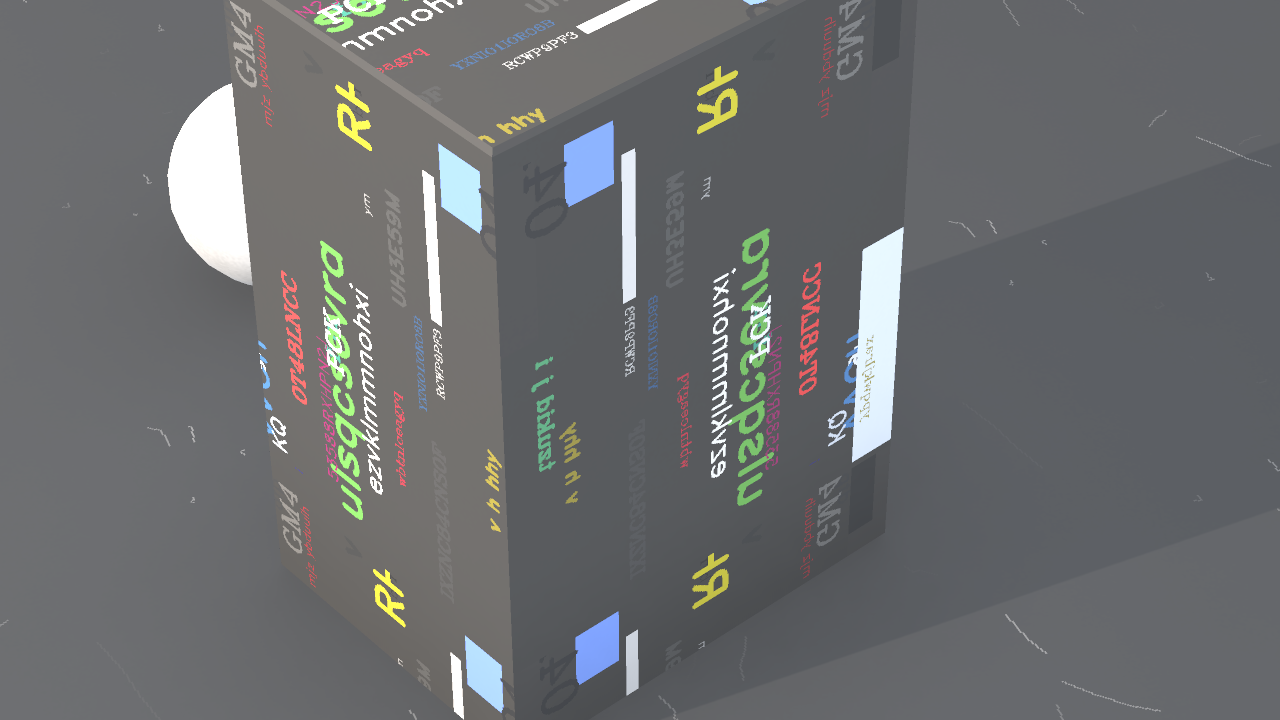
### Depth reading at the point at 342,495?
50.5 cm

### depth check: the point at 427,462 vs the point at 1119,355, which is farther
The point at 1119,355

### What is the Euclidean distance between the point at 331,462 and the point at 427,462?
3.1 cm

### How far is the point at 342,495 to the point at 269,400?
2.0 cm

